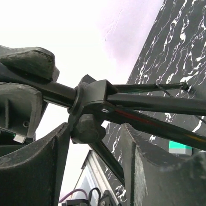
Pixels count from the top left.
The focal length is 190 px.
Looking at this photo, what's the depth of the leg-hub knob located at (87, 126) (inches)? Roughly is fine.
Around 5 in

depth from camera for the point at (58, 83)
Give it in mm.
Around 156 mm

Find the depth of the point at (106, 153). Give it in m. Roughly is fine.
Around 0.18 m

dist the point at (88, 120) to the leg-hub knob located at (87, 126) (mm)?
Around 5 mm

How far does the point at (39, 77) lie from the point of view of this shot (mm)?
Around 150 mm

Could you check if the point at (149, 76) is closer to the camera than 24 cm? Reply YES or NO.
NO

